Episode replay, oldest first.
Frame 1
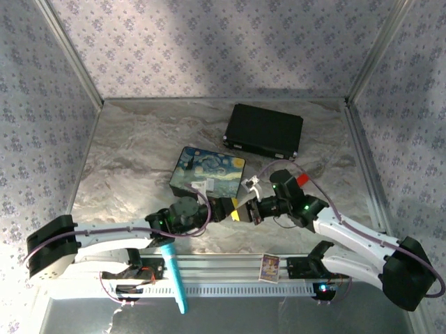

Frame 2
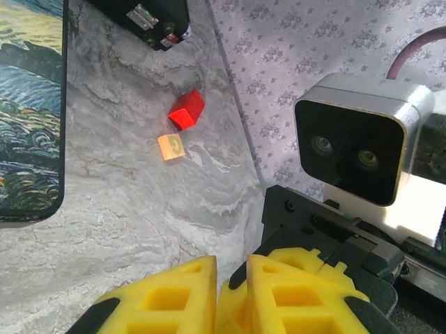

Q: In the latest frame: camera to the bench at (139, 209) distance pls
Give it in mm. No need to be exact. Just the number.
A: 286
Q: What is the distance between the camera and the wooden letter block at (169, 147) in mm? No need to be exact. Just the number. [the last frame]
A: 340
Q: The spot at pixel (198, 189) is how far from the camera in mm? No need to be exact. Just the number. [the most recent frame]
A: 391
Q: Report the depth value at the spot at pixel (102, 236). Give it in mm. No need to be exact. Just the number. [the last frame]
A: 239
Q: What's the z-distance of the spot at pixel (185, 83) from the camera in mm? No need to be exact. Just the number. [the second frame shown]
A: 446
